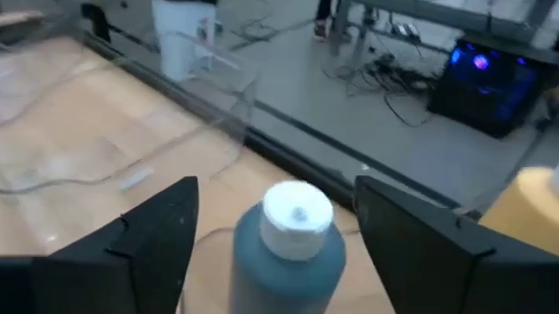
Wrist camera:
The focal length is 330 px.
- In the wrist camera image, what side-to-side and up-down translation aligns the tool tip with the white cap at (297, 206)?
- 10 mm to the right / 17 mm down
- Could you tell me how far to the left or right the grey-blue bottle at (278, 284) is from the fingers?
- 3 mm to the right
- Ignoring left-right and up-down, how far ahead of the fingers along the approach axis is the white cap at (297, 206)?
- 15 mm
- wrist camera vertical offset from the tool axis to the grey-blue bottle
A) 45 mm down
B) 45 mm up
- A) 45 mm down
